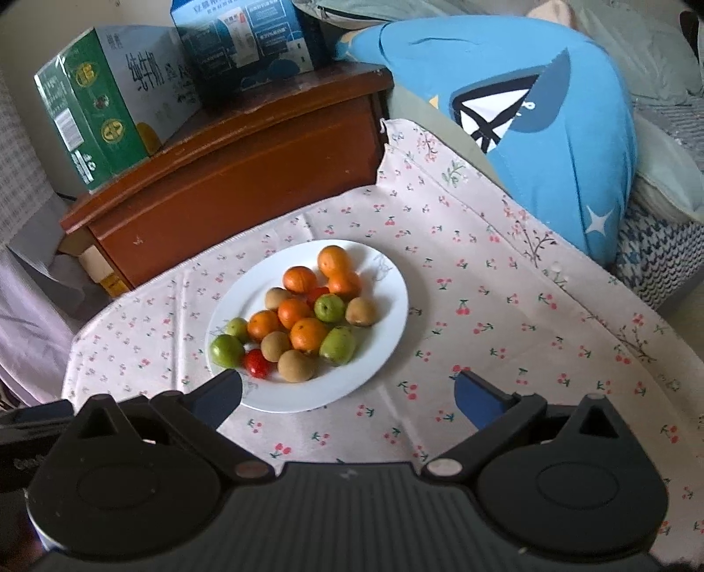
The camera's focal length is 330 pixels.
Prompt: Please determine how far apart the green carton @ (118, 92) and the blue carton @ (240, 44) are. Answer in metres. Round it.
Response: about 0.29 metres

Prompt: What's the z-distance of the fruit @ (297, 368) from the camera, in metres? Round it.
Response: about 0.26 metres

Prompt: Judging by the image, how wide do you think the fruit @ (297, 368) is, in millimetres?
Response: about 31 millimetres

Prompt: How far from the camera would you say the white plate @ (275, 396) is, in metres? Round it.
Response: about 0.26 metres

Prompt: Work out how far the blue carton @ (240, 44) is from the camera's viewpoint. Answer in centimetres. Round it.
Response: about 44 centimetres

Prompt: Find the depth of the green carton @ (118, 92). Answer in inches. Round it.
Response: about 10 inches

